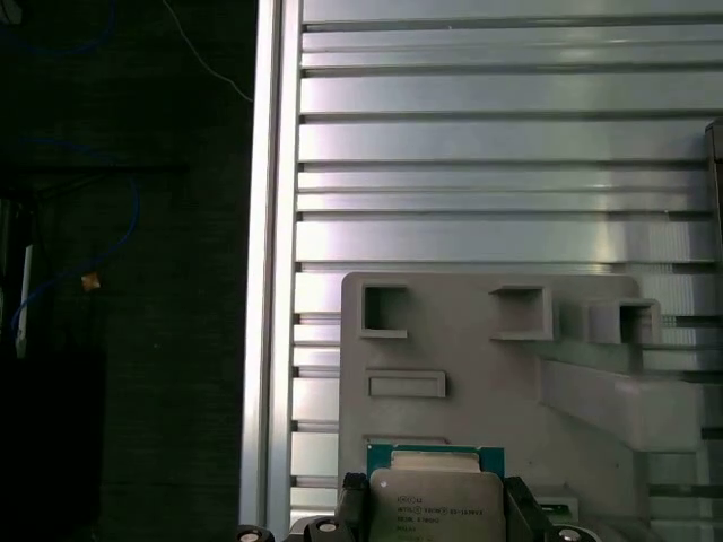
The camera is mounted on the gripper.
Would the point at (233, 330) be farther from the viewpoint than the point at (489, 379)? yep
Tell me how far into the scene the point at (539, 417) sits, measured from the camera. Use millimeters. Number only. 329
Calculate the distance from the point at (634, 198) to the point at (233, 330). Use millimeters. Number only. 1087
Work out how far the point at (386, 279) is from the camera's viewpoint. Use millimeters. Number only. 328
